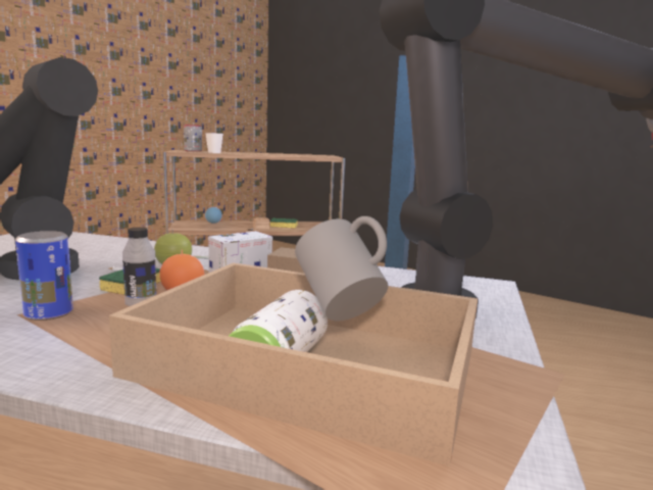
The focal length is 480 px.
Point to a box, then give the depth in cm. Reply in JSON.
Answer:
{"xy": [239, 249], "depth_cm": 93.1}

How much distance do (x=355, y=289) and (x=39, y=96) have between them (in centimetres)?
67.8

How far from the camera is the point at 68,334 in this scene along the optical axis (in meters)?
0.656

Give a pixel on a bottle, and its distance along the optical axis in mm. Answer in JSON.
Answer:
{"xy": [139, 266], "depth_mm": 754}

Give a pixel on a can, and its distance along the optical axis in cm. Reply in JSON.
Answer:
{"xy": [44, 275], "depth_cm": 68.2}

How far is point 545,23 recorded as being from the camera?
686 mm

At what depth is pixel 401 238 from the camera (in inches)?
78.59

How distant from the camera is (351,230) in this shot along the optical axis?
24.59 inches

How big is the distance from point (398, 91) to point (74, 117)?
1.293 m

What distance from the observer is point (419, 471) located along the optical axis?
0.414 metres

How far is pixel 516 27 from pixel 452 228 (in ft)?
0.971

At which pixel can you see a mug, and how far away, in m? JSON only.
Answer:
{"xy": [343, 266], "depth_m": 0.580}

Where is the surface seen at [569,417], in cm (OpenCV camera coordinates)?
(97.1, 68.6, 190.1)

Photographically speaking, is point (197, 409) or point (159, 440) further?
point (197, 409)

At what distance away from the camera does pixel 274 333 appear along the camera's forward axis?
20.39 inches

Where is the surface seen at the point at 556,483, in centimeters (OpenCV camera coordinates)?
(19.6, 20.3, 40.6)

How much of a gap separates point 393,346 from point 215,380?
0.853 feet

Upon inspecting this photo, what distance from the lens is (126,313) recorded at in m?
0.544

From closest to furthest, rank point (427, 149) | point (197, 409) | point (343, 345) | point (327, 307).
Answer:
1. point (197, 409)
2. point (327, 307)
3. point (343, 345)
4. point (427, 149)

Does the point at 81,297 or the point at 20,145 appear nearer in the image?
the point at 81,297

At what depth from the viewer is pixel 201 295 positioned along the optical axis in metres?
0.681
